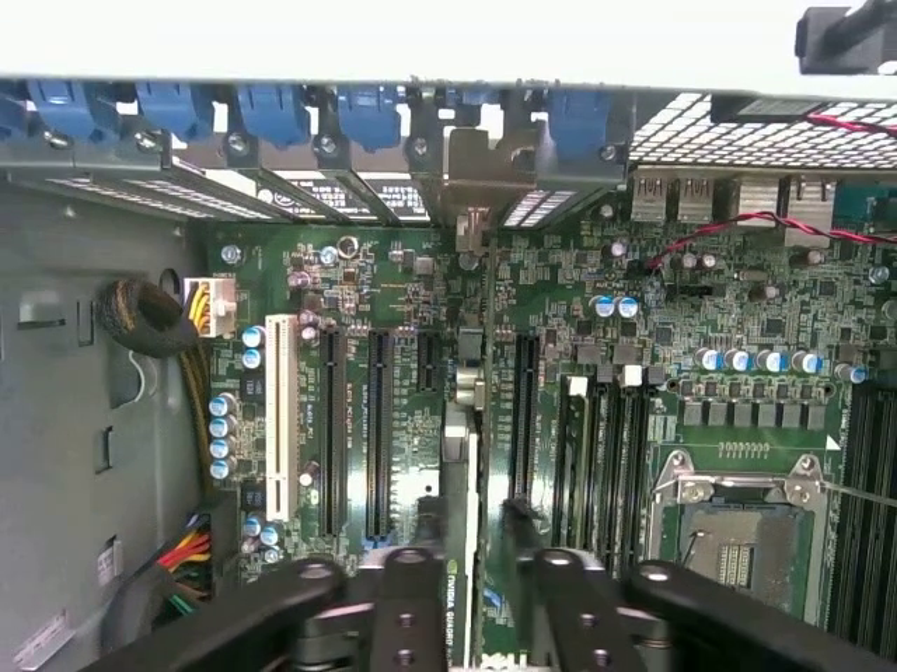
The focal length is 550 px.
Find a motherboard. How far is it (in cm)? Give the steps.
Pixel: (659, 402)
Edges: (216, 461), (852, 394)
Apparent span = √((852 - 216)² + (461 - 394)²) = 640 px
Actual span ≈ 27.1 cm
Distance from the camera = focal length · actual span / apparent span = 550 · 27.1 / 640 = 23.3 cm
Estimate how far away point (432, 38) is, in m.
0.078
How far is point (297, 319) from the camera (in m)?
0.229
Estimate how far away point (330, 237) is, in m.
0.230
